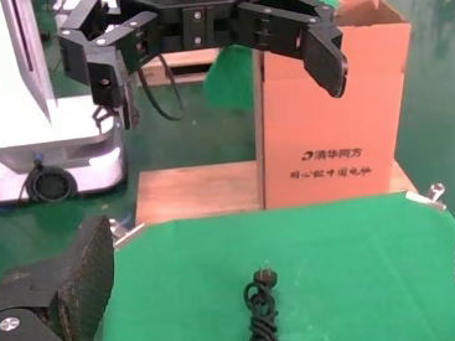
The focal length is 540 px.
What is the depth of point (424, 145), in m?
2.460
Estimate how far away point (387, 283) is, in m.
0.832
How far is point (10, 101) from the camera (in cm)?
217.3
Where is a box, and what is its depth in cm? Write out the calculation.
Pixel: (325, 135)
Edge pixels: (260, 104), (400, 99)
Size in pixels = √((400 - 260)² + (104 - 99)²) = 140 px
Actual size ≈ 41.4 cm
Distance from the camera = focal length · actual size / size in pixels = 540 · 41.4 / 140 = 159.7 cm
